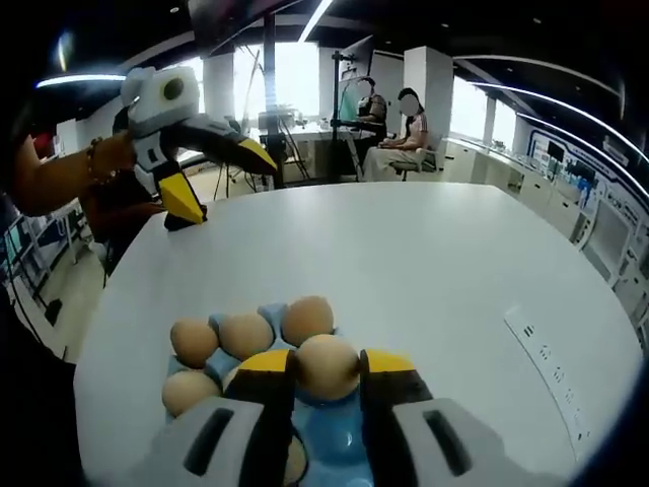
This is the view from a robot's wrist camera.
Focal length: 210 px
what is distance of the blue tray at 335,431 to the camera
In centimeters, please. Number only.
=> 9.6
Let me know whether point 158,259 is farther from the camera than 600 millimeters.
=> No.
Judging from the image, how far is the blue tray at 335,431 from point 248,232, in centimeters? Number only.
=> 30.5
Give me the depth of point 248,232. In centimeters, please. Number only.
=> 33.2
